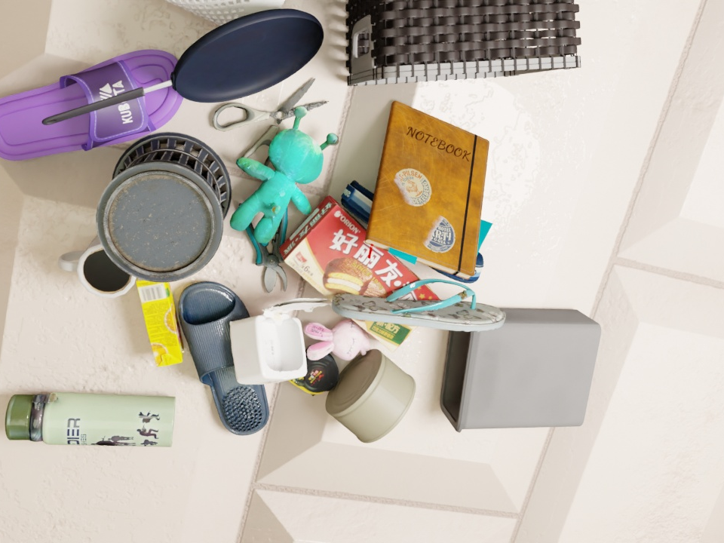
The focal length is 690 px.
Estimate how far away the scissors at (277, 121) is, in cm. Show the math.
Edge pixels: (225, 131), (314, 78)
Actual size across the line of sight ≈ 14.5 cm
Apparent size = √((314 - 225)² + (131 - 78)²) = 104 px
Depth = focal length × actual size / apparent size = 690 × 14.5 / 104 = 96.2 cm
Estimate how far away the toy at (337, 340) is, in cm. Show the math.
Edge pixels: (307, 349), (370, 344)
Actual size across the line of sight ≈ 9.8 cm
Apparent size = √((370 - 307)² + (349 - 344)²) = 63 px
Depth = focal length × actual size / apparent size = 690 × 9.8 / 63 = 107.3 cm
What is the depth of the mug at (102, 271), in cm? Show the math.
Edge pixels: (76, 250), (119, 296)
Actual size across the line of sight ≈ 8.5 cm
Apparent size = √((119 - 76)² + (296 - 250)²) = 63 px
Depth = focal length × actual size / apparent size = 690 × 8.5 / 63 = 93.1 cm
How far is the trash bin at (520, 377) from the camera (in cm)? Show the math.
Edge pixels: (444, 367), (594, 367)
Actual size across the line of sight ≈ 24.5 cm
Apparent size = 594 - 444 = 150 px
Depth = focal length × actual size / apparent size = 690 × 24.5 / 150 = 112.7 cm
